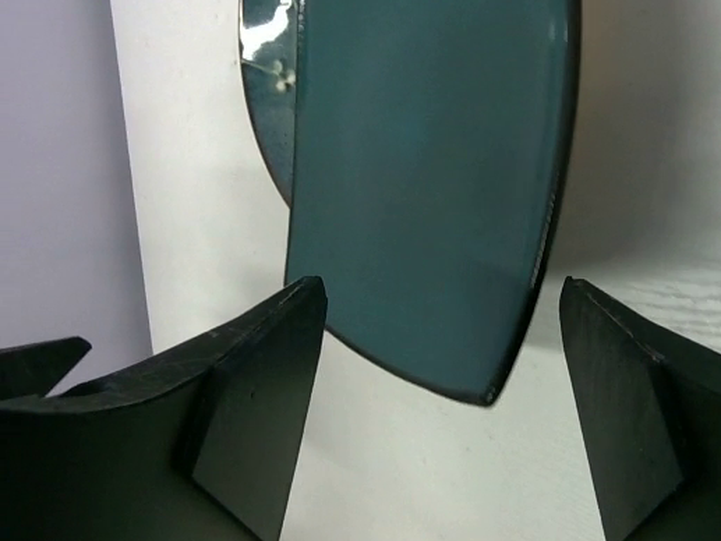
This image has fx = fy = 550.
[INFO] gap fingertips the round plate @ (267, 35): 21.4cm.
